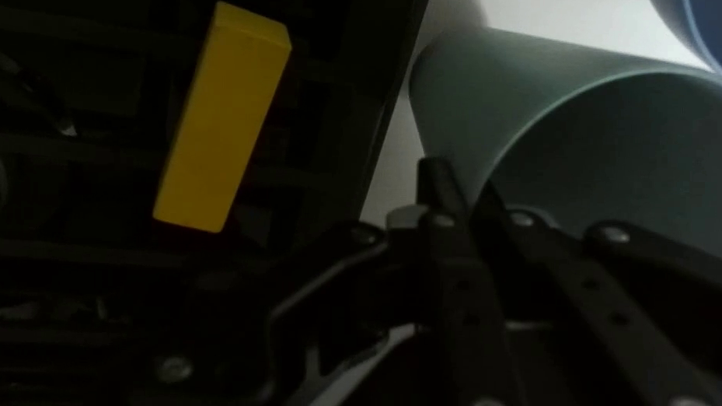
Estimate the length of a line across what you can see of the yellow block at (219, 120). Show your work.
Physical size ~ 2.7 cm
Endpoints: (183, 109), (259, 133)
Size in the image = sqrt((259 - 183)**2 + (133 - 109)**2) = 80 px
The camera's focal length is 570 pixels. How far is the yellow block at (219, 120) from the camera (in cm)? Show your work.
Distance = focal length * physical size / size in the image = 570 * 2.7 / 80 = 19.2 cm
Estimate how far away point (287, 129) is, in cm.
25.2
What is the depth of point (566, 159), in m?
0.22
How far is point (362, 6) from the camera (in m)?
0.22
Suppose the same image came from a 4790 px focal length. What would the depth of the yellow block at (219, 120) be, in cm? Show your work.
Distance = focal length * physical size / size in the image = 4790 * 2.7 / 80 = 161.7 cm
